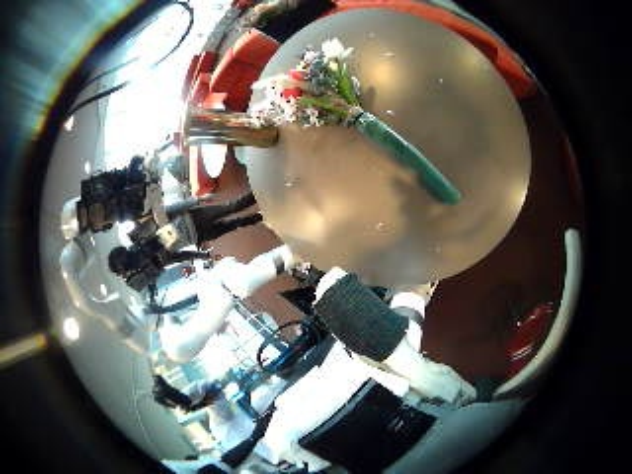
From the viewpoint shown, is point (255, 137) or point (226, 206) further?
point (226, 206)

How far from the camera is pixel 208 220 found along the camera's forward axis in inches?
48.10

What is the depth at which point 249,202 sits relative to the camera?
1.618 m

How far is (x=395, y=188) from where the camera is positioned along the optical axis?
0.283 meters

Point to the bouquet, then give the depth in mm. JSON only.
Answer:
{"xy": [346, 109], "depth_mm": 242}

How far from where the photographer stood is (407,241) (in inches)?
11.72

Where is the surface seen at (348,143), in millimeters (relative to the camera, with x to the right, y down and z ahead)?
(88, -214, 313)

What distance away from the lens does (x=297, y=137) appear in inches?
15.31

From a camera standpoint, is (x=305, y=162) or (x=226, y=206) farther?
(x=226, y=206)

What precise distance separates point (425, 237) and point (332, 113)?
0.331 metres

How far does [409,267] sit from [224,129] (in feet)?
1.873

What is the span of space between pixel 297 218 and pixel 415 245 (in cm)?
34.9

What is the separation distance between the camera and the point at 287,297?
522 mm

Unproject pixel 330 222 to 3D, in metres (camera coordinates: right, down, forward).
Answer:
(0.054, -0.033, 0.411)

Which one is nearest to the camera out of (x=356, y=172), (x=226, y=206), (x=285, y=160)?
(x=356, y=172)

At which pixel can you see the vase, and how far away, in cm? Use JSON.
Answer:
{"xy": [234, 133], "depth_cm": 31.5}

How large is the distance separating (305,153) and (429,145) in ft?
1.020

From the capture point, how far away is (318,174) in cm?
38.8

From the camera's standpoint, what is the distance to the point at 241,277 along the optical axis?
0.409 m
